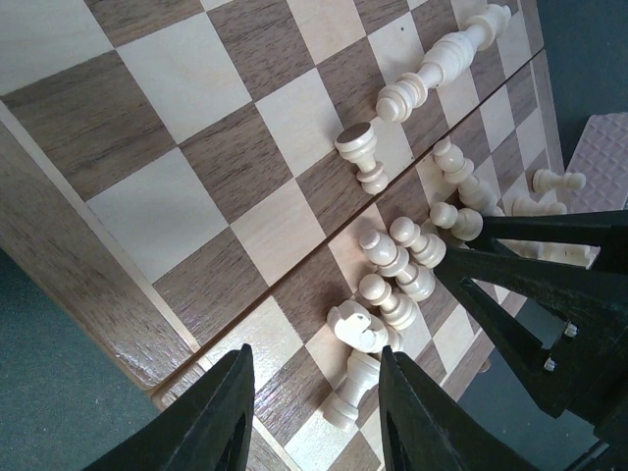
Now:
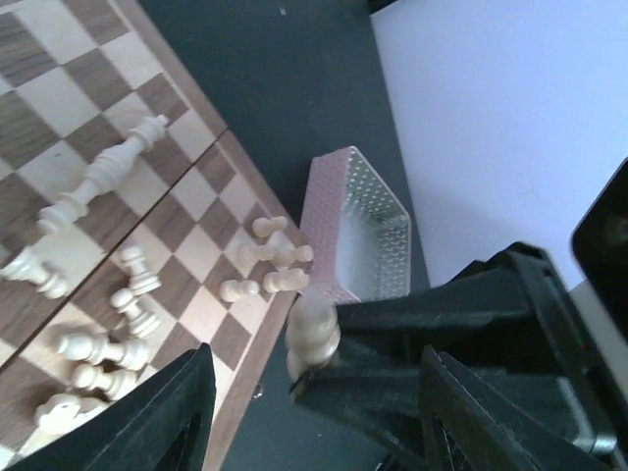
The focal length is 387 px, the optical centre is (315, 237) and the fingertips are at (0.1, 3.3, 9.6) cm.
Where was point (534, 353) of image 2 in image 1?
out of view
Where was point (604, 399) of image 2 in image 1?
out of view
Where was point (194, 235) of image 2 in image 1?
[486, 167]
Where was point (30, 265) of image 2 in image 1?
[369, 148]
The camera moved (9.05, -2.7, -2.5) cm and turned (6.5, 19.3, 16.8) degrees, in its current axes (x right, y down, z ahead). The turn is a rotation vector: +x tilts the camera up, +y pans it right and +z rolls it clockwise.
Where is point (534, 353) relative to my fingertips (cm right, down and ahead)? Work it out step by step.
In image 1: out of view, so can't triangulate
Depth ≈ 12.7 cm
Right of the camera = (x − centre x) × depth / focal length = (534 − 315) × 12.7 / 387 = 7.2 cm
Down from the camera = (y − centre y) × depth / focal length = (353 − 237) × 12.7 / 387 = 3.8 cm
From the fingertips = (right, down, depth) − fingertips = (7.2, 3.8, 12.7) − (0.1, 3.3, 9.6) = (7.1, 0.5, 3.1) cm
Between the fingers? no
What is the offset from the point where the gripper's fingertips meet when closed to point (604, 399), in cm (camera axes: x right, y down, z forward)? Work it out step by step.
In image 1: out of view, so can't triangulate
Depth ≈ 11.9 cm
Right of the camera ≈ 9.0 cm
Down from the camera ≈ 5.1 cm
From the fingertips = (right, down, depth) − fingertips = (9.0, 5.1, 11.9) − (0.1, 3.3, 9.6) = (8.9, 1.8, 2.3) cm
Between the fingers? no
